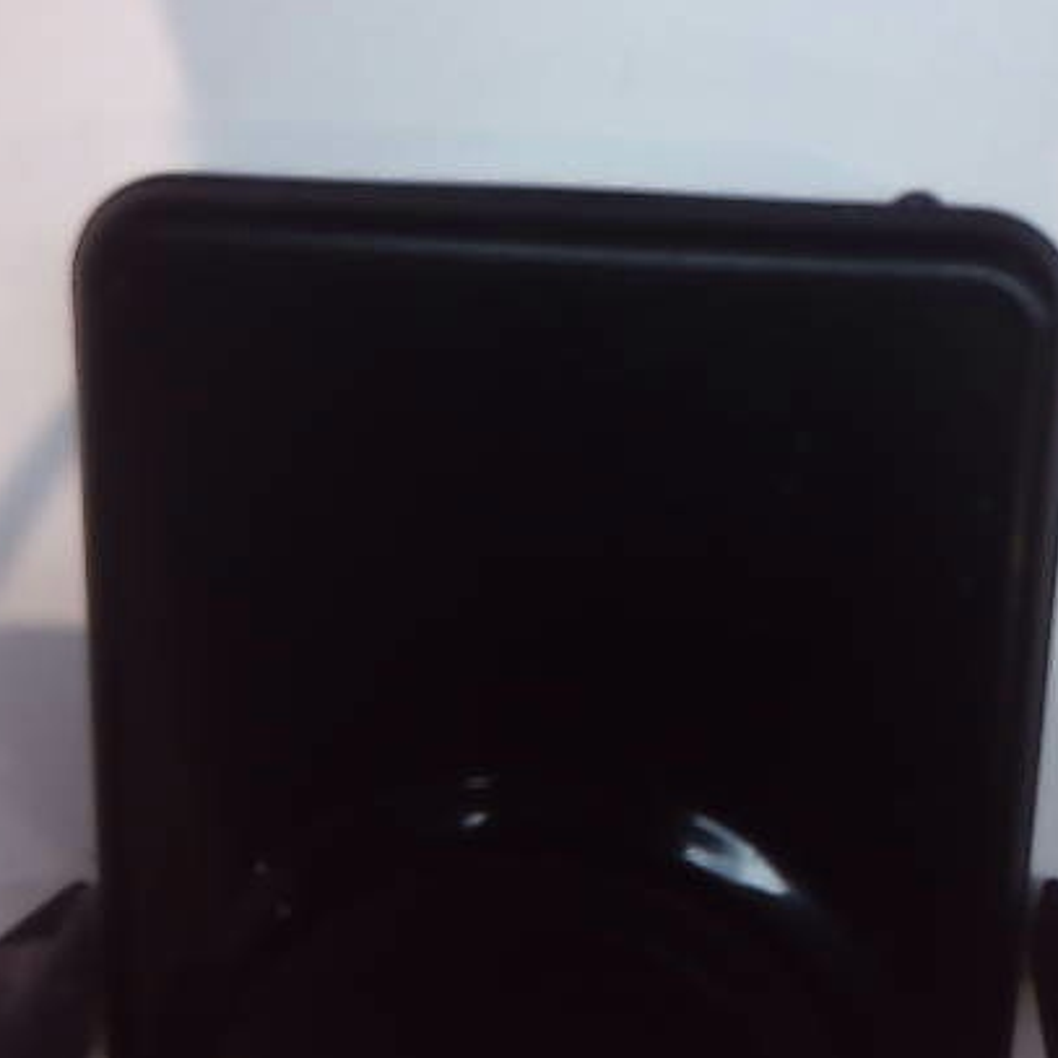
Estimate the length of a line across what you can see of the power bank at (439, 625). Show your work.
Real span ~ 6.7 cm
Endpoints: (92, 625), (1046, 625)
Apparent span = 1046 - 92 = 954 px
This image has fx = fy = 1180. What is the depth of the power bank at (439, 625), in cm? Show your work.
Depth = focal length * real span / apparent span = 1180 * 6.7 / 954 = 8.3 cm
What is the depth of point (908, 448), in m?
0.079
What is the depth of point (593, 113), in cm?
9.1
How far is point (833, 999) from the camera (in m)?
0.083
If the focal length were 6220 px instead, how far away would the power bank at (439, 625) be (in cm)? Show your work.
Depth = focal length * real span / apparent span = 6220 * 6.7 / 954 = 43.7 cm
